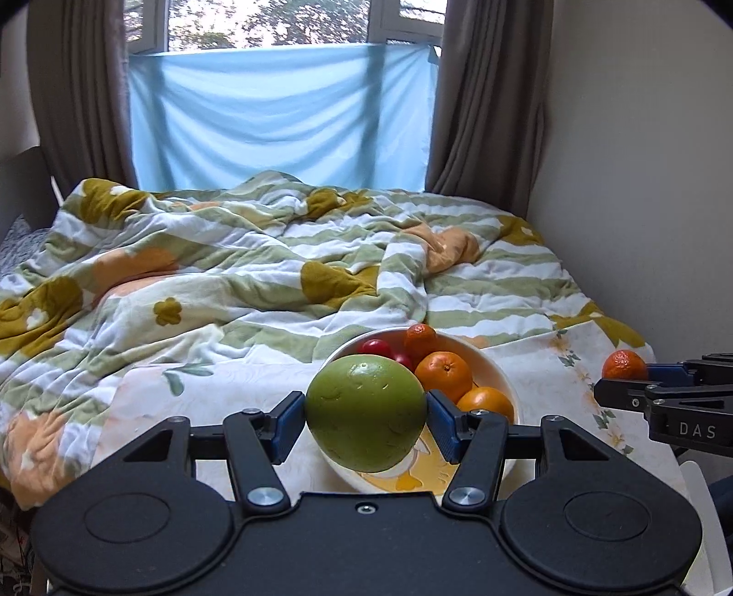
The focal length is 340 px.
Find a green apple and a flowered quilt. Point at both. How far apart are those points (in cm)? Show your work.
Green apple: at (365, 404), depth ≈ 12.2 cm
Flowered quilt: at (276, 267), depth ≈ 73.4 cm
Offset across the image ≈ 24.8 cm
Depth offset = 73.4 − 12.2 = 61.2 cm
Total distance = √(offset across the image² + depth offset²) = √(24.8² + 61.2²) = 66.0 cm
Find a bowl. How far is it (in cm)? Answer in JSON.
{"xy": [423, 468], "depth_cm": 27.7}
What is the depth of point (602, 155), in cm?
80.8
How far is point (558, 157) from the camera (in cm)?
102.6
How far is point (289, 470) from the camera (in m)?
0.27
